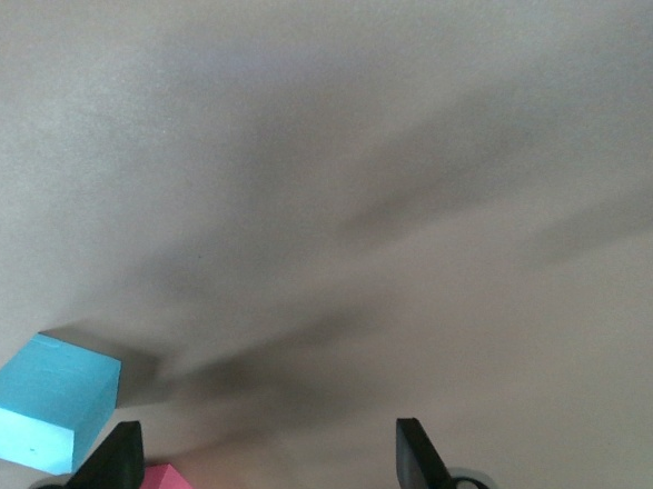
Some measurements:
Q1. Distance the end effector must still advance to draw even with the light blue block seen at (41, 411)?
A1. About 8.9 cm, forward only.

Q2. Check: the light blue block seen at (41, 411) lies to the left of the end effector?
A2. yes

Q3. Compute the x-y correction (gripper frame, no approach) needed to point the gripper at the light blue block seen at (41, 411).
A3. Shift 14.2 cm to the left and 3.6 cm down.

